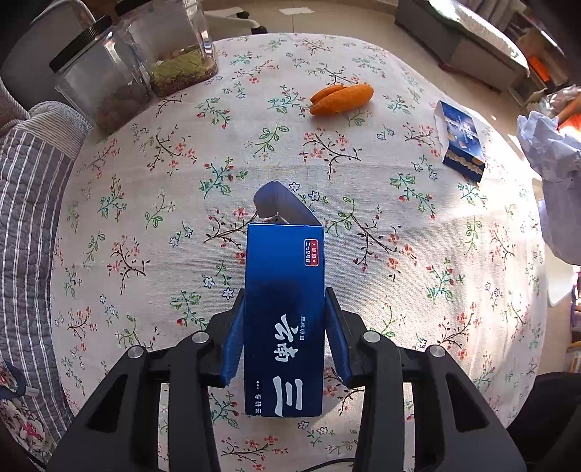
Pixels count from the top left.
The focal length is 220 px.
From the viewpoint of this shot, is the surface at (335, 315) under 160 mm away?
yes
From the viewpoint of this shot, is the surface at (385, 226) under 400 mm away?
yes
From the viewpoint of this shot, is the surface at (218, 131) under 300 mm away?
yes
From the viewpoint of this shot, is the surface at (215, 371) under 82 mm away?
yes
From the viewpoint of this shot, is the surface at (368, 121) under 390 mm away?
yes
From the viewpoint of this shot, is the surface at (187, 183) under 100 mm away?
no
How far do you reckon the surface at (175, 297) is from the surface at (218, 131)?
158 mm
